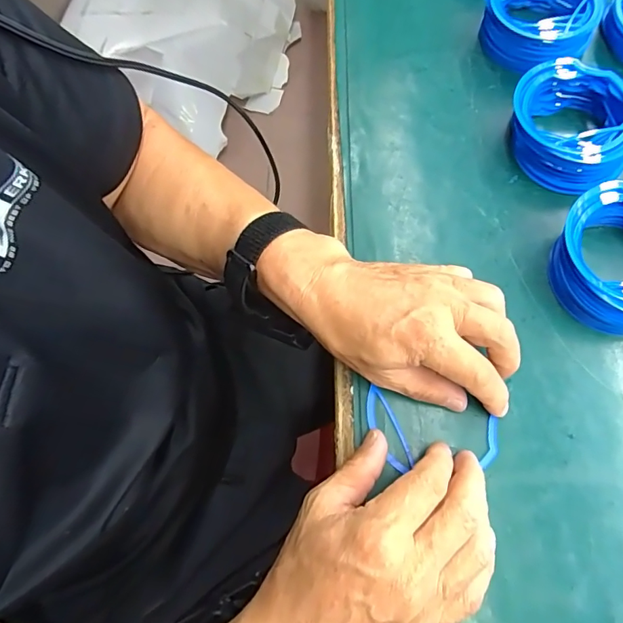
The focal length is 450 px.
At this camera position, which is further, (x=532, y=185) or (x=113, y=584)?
(x=113, y=584)

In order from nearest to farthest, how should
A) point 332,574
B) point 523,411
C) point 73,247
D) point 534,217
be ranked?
1. point 332,574
2. point 73,247
3. point 523,411
4. point 534,217

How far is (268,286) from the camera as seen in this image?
297 millimetres

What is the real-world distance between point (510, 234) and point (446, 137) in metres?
0.105

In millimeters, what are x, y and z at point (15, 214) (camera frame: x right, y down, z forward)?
(-138, -47, 234)

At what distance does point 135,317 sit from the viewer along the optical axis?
313mm

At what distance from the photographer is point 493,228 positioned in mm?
336

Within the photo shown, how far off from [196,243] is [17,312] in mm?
123

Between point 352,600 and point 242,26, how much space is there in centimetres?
146.5

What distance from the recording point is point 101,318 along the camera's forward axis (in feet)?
0.933

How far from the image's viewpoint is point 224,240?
31.7cm

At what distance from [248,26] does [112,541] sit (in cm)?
137.8

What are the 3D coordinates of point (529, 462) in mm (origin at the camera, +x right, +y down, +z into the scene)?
(144, 98, 280)

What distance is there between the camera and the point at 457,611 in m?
0.239

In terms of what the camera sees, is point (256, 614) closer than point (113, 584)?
Yes

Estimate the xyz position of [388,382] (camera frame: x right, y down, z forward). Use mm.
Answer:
(52, 45, 287)

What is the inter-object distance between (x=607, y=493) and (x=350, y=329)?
195mm

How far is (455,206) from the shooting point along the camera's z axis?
1.137 feet

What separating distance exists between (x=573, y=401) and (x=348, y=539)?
0.588 feet

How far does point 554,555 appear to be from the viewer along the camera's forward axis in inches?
10.36

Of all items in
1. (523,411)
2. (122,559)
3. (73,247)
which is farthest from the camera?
(122,559)

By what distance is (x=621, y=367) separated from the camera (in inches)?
11.44

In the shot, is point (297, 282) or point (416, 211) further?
point (416, 211)
